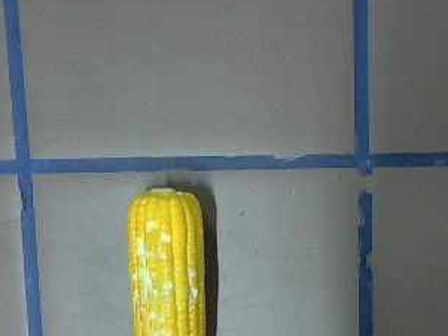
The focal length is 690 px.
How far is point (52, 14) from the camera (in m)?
0.46
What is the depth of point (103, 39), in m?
0.46
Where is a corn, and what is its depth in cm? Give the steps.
Position in the image: (167, 259)
Edge pixels: (135, 320), (205, 317)
Size in pixels = sqrt((205 - 135)^2 + (320 - 317)^2) = 70 px
Actual size ≈ 4.6 cm
Distance = focal length * actual size / size in pixels = 690 * 4.6 / 70 = 45.3 cm
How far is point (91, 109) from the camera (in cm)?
47.1
